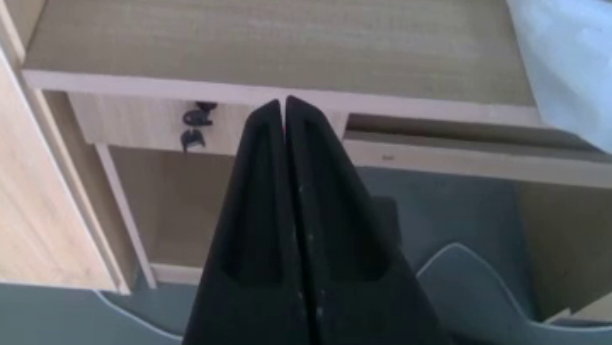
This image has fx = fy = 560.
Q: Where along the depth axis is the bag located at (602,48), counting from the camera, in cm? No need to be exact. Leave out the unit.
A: 48
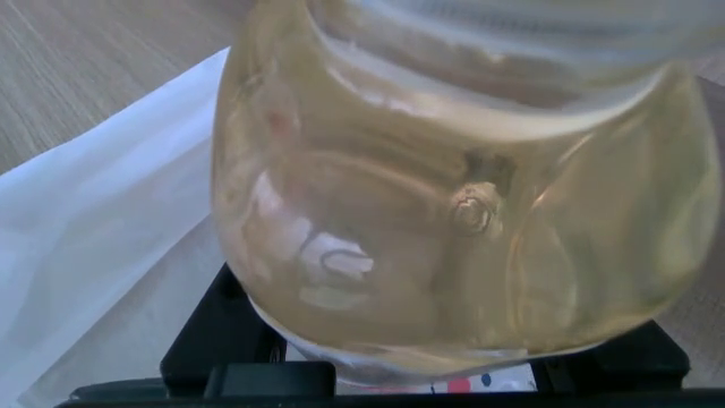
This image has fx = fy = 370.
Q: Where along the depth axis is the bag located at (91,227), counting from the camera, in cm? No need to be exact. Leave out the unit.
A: 21
